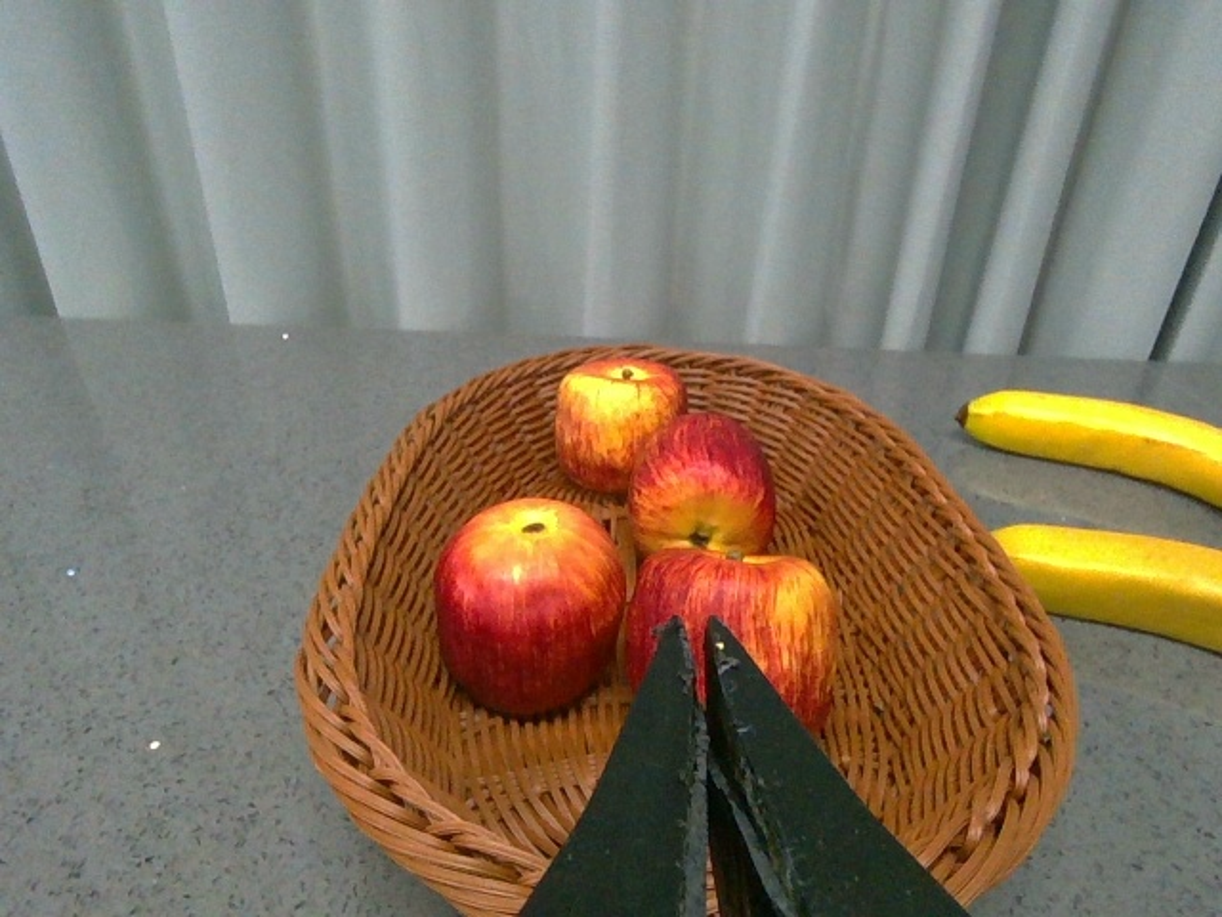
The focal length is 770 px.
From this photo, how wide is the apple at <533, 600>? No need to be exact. 6 centimetres
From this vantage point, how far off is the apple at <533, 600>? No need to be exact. 25 centimetres
